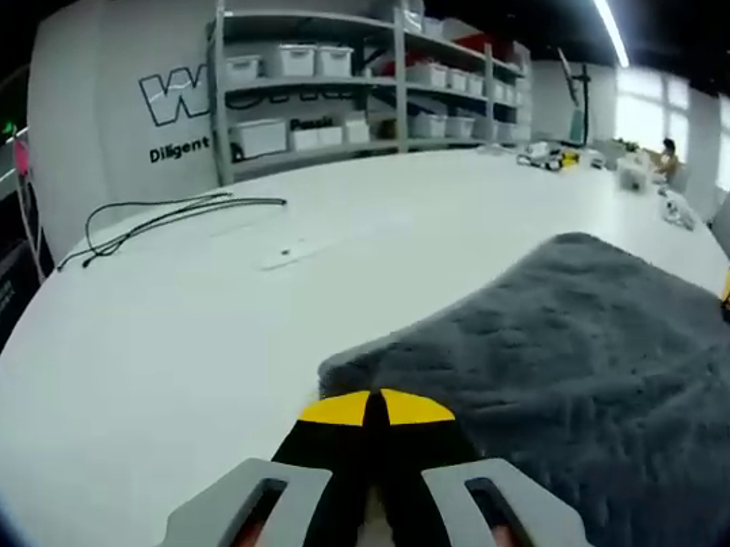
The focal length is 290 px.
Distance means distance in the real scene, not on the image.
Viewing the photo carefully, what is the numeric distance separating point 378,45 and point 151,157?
97.29 inches

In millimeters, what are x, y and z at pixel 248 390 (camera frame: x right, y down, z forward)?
(-70, 70, 152)

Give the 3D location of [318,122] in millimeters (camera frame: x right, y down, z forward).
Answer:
(-452, -1444, 2466)

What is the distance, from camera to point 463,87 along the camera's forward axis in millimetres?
2615

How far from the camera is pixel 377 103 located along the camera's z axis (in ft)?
8.83

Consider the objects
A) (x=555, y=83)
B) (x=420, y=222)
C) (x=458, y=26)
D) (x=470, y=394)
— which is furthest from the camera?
(x=555, y=83)

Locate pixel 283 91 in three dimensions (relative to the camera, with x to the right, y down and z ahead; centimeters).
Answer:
(-71.4, -155.8, 204.4)

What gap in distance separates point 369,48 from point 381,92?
0.55 m

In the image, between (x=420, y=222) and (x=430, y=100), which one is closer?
(x=420, y=222)

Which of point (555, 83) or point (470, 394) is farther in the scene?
point (555, 83)

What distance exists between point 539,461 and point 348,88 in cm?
301.7

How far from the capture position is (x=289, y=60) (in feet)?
4.95

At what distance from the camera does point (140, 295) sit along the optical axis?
0.810ft

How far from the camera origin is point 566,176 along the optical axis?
74.6 cm

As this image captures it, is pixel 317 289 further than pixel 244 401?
Yes

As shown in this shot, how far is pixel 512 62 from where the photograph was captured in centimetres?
334.8

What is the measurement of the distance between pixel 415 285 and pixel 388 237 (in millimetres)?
107

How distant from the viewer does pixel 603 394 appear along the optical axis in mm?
108

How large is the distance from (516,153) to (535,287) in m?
1.09

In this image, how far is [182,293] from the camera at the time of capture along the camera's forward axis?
25.0 cm

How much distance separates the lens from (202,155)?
1.96m

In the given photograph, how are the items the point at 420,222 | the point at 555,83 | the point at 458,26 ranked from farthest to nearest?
the point at 555,83
the point at 458,26
the point at 420,222

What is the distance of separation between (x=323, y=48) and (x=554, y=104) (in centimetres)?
450.1
